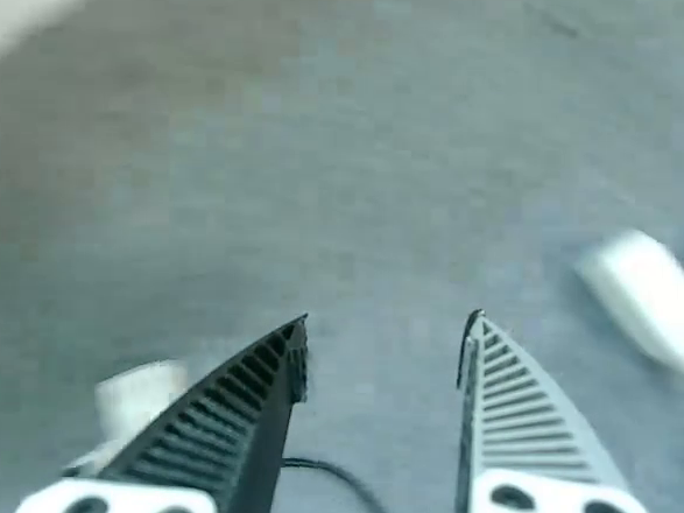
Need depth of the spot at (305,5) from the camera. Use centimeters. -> Approx. 26.6 centimeters
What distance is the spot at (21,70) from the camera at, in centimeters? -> Approx. 29.6 centimeters
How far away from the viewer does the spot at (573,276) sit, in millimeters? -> Approx. 226 millimeters
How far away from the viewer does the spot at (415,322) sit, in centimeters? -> Approx. 23.7 centimeters
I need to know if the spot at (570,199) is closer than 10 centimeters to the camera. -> No
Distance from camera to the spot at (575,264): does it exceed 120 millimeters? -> Yes
